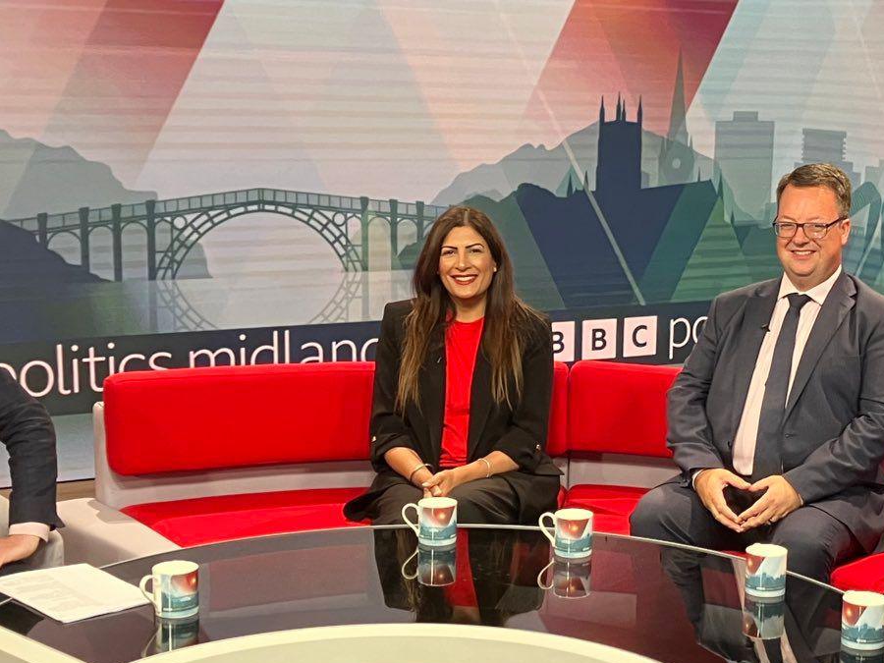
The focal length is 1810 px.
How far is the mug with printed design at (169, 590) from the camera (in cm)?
351.4
